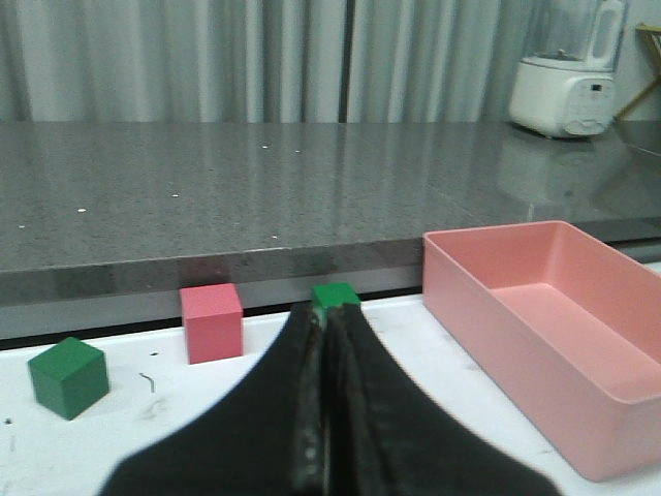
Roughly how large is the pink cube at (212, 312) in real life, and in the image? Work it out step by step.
True size ≈ 8.4 cm
Endpoints: (209, 285), (218, 359)
Size in the image = √((218 - 209)² + (359 - 285)²) = 75 px
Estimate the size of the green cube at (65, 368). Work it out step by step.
True size ≈ 6.6 cm
Endpoints: (52, 347), (88, 407)
Size in the image = √((88 - 52)² + (407 - 347)²) = 70 px
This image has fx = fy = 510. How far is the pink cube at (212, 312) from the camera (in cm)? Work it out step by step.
Depth = focal length × true size / size in the image = 510 × 8.4 / 75 = 57.1 cm
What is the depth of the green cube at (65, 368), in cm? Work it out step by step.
Depth = focal length × true size / size in the image = 510 × 6.6 / 70 = 48.1 cm
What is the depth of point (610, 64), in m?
1.20
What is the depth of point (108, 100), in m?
1.11
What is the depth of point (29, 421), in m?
0.47
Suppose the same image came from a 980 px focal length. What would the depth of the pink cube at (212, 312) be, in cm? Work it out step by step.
Depth = focal length × true size / size in the image = 980 × 8.4 / 75 = 109.8 cm
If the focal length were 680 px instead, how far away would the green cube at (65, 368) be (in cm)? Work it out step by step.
Depth = focal length × true size / size in the image = 680 × 6.6 / 70 = 64.1 cm
